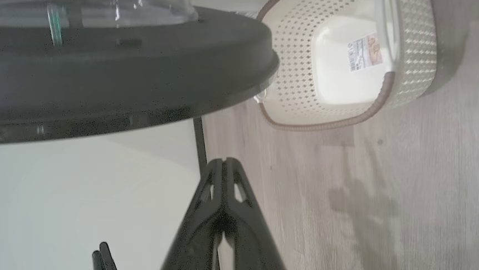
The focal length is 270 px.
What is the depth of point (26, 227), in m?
1.016
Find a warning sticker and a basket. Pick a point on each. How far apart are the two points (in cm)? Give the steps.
Warning sticker: pixel (364, 48), depth ≈ 52.9 cm
Basket: pixel (347, 17), depth ≈ 54.1 cm
Offset in the image plane ≈ 7.2 cm
Depth offset = 54.1 − 52.9 = 1.2 cm
Distance = √(offset in the image plane² + depth offset²) = √(7.2² + 1.2²) = 7.3 cm
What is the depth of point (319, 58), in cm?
63.6
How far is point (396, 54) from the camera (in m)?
0.326
